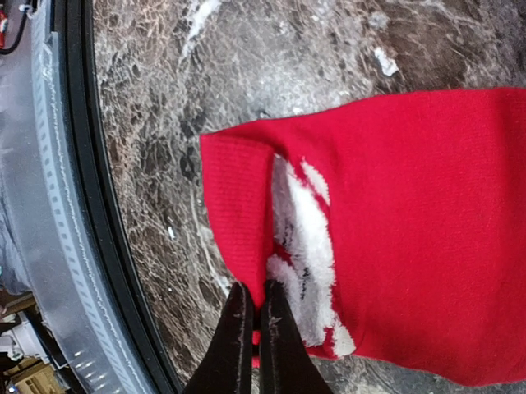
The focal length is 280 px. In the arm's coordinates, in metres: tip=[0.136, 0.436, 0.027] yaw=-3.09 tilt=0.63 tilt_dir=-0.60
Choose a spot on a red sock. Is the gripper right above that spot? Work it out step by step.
Red sock: at (391, 237)
Where the gripper would land: (282, 275)
Gap right in the image ≈ 0.034 m
Gap up in the image ≈ 0.024 m
Image right, in the arm's axes = (cos(yaw), sin(yaw)) = (cos(-3.09), sin(-3.09)) = (-0.999, -0.052)
Image up, in the arm's axes = (-sin(yaw), cos(yaw)) = (0.052, -0.999)
Move = gap right * image right + gap up * image up = 0.034 * (-0.999, -0.052) + 0.024 * (0.052, -0.999) = (-0.033, -0.026) m
Target = tip + move = (0.136, 0.436) + (-0.033, -0.026) = (0.103, 0.410) m
Distance to move = sqrt((-0.033)^2 + (-0.026)^2) = 0.042 m
Lined up (within 0.02 m)? 0.042 >= 0.02, so no
